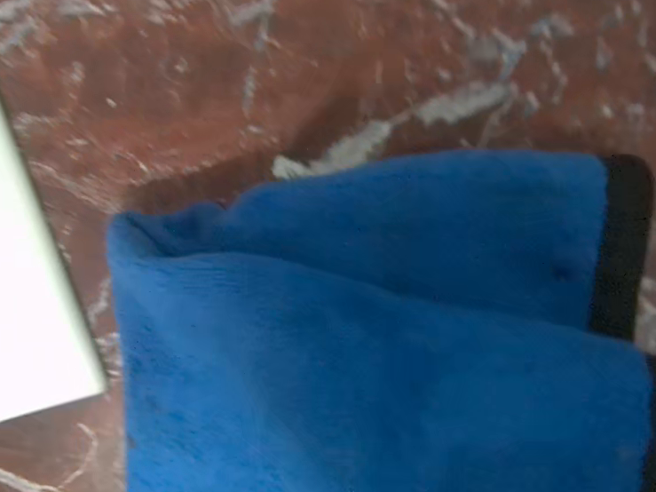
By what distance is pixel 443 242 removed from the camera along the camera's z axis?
13.9 centimetres

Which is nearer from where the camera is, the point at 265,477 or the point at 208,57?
the point at 265,477

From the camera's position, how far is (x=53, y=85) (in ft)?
0.55

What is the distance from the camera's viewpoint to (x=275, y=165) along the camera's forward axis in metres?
0.16

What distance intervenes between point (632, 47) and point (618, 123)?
0.051 ft

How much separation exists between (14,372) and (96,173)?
0.07 m

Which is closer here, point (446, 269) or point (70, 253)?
point (446, 269)

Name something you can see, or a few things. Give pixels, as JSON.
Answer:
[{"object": "folded blue cloth", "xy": [358, 373]}]

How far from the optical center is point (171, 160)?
6.49 inches

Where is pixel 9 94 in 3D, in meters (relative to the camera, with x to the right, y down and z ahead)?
(-0.098, -0.043, 0.169)

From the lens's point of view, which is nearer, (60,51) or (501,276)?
(501,276)

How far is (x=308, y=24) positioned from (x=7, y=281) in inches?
4.66

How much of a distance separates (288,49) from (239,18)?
0.051ft

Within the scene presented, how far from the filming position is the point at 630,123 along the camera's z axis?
0.15 m

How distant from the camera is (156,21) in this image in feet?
0.52

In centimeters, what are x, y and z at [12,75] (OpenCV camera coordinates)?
(-9.6, -4.8, 16.8)

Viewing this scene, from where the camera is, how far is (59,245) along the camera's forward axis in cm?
17.4

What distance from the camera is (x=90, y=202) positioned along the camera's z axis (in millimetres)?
170
